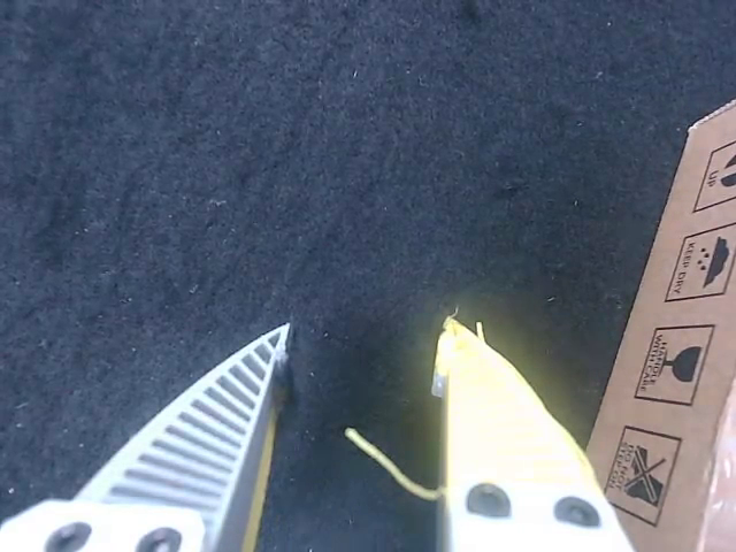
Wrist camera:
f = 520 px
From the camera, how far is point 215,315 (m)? 0.163 meters
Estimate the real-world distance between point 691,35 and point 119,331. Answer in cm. 23.4 centimeters
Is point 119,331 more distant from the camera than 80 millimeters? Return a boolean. True
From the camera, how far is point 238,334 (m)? 0.163 meters
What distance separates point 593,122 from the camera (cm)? 19.1 centimeters
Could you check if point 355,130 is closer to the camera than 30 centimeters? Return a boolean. True
